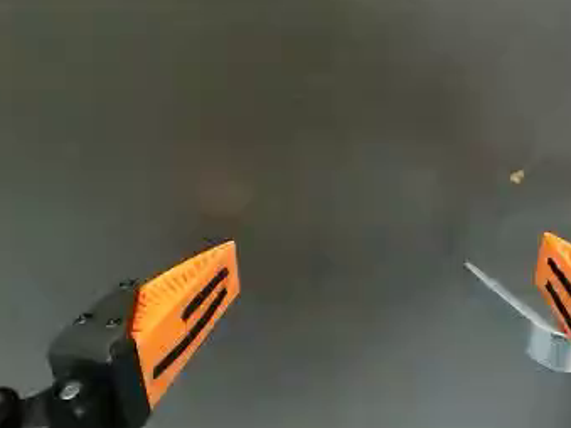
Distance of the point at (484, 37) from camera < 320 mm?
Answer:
yes
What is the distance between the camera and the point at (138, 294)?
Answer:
Roughly 149 mm.
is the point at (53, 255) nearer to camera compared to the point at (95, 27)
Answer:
no
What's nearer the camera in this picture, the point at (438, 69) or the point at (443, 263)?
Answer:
The point at (438, 69) is the nearer one.
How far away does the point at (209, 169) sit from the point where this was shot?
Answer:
Around 178 mm.
